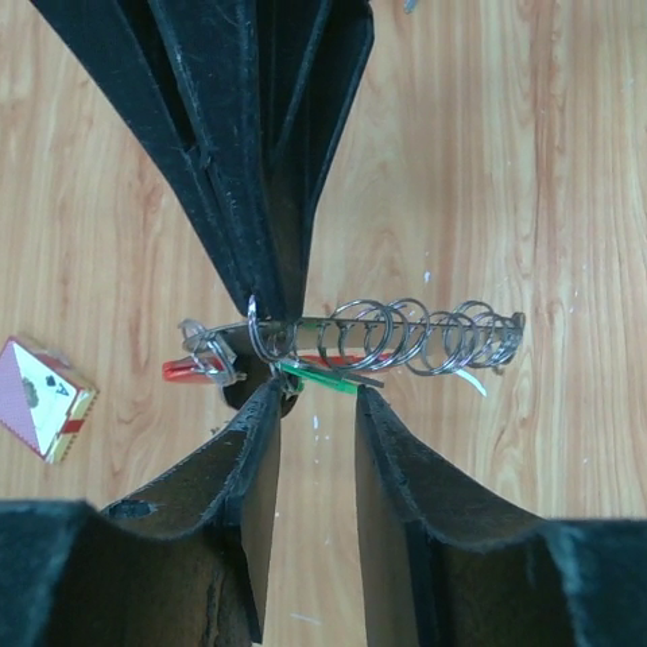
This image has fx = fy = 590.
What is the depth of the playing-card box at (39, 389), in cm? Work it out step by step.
Physical size ≈ 7.1 cm
Opposite edges: (14, 433), (60, 355)
Apparent size = √((60 − 14)² + (433 − 355)²) = 91 px
Distance from the camera = focal length × physical size ÷ apparent size = 590 × 7.1 ÷ 91 = 46.0 cm
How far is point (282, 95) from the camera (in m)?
0.125
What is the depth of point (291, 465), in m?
0.410
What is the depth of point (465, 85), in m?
0.400
